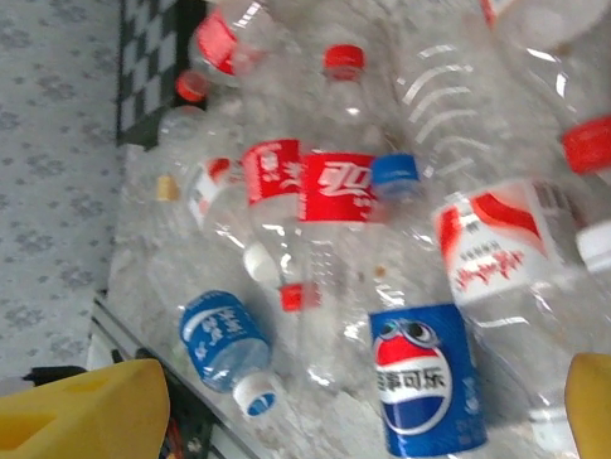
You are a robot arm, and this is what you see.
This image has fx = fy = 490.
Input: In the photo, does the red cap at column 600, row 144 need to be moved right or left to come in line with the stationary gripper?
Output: left
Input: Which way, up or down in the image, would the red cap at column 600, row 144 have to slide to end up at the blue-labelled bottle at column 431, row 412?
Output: down
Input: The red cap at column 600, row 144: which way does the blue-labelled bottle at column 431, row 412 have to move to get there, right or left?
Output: right
